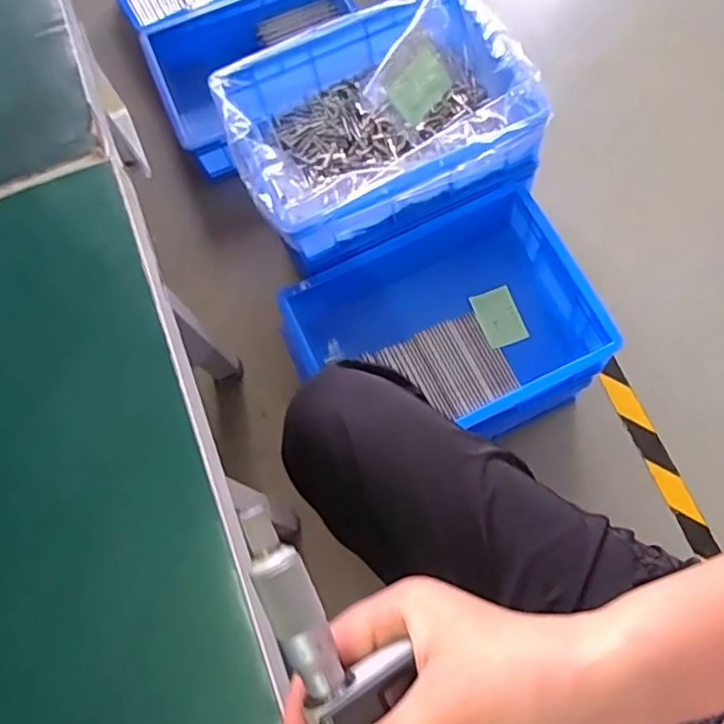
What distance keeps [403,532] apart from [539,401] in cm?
48.0

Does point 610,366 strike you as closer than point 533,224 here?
No

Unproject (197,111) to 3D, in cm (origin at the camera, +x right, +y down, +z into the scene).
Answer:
(-29.8, -46.2, 121.0)

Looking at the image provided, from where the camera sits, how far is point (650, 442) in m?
0.936

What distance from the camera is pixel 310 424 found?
1.714 feet

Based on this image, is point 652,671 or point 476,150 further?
point 476,150

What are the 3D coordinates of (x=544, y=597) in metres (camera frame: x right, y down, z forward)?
(0.128, 0.165, 0.417)

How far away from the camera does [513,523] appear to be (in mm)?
452

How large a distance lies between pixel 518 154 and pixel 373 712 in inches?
32.05

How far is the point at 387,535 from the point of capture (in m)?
0.478

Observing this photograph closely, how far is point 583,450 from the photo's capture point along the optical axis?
959 millimetres

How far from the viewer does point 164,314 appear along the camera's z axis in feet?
1.085

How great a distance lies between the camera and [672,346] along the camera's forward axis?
983 mm

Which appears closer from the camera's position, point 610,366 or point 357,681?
point 357,681

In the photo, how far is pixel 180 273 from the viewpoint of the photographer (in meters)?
1.198

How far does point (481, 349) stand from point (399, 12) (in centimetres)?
49.9

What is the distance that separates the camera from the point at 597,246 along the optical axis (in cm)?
104.5

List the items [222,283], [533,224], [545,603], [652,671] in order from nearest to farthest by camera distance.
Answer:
[652,671] → [545,603] → [533,224] → [222,283]

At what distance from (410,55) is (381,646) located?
844 mm

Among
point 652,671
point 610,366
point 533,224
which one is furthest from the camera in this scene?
point 610,366

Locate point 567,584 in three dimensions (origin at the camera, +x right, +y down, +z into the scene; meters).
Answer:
(0.147, 0.159, 0.425)

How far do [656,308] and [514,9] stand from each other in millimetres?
719

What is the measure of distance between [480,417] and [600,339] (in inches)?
7.88
